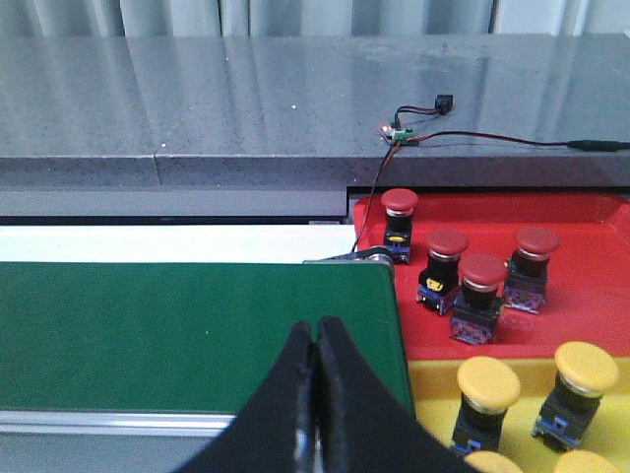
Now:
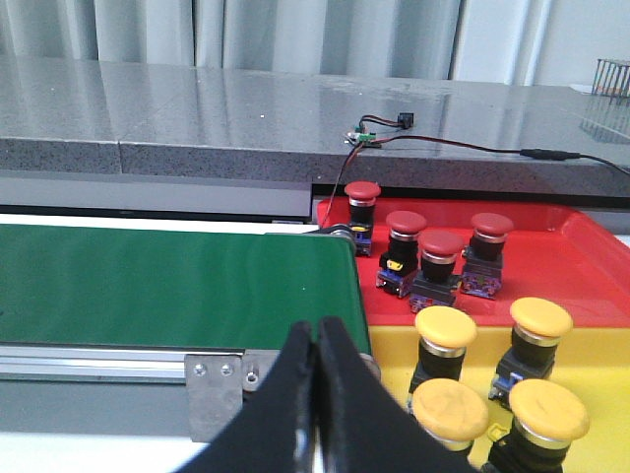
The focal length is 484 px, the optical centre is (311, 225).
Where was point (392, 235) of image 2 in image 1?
[431, 254]
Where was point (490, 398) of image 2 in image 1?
[533, 435]
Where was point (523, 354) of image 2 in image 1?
[567, 400]
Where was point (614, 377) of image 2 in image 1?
out of view
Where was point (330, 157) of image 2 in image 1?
[365, 160]
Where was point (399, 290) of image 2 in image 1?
[439, 307]
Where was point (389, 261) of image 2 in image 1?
[429, 280]
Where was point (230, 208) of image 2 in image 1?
[267, 210]
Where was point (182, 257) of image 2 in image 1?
[225, 297]
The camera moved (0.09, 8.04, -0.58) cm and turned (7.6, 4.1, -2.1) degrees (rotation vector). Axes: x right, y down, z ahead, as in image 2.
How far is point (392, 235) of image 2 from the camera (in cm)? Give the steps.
In image 1: (431, 254)
Lens distortion: small
With the camera's turn undone = (431, 254) rotated by (-7.6, -4.1, 2.1) degrees = (394, 322)
Shift in y = 322 - 235 = 87 px
Pixels from centre = 322 - 225 = 97 px
Depth = (focal length · move down - pixels from centre · move ahead) / shift = (484 · 8.04 - 97 · (-0.58)) / 87 = (3891.36 - (-56.26)) / 87 = 3947.62 / 87 = 45.4 cm
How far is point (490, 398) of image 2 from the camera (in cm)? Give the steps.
In image 1: (533, 435)
Lens distortion: small
With the camera's turn undone = (533, 435) rotated by (-7.6, -4.1, 2.1) degrees = (497, 516)
Shift in y = 516 - 398 = 118 px
Pixels from centre = 516 - 225 = 291 px
Depth = (focal length · move down - pixels from centre · move ahead) / shift = (484 · 8.04 - 291 · (-0.58)) / 118 = (3891.36 - (-168.78)) / 118 = 4060.14 / 118 = 34.4 cm
